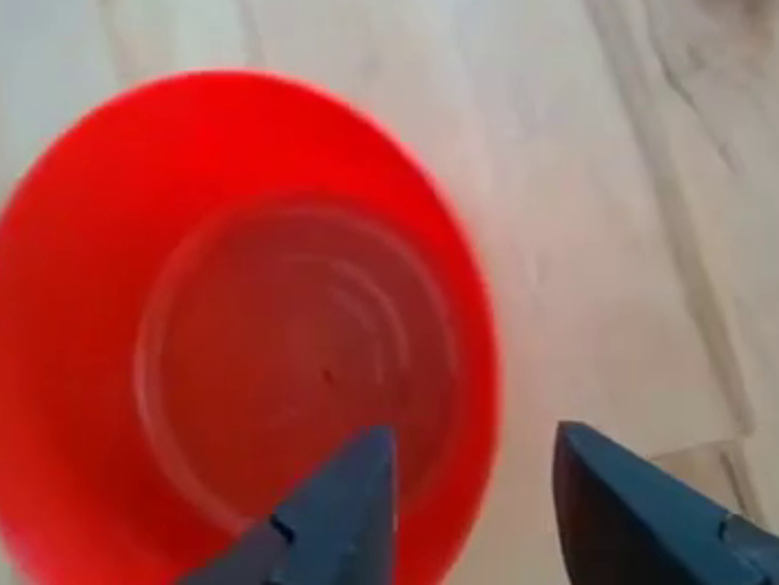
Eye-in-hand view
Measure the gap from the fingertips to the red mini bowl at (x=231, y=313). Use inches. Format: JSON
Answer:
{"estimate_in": 3.9}
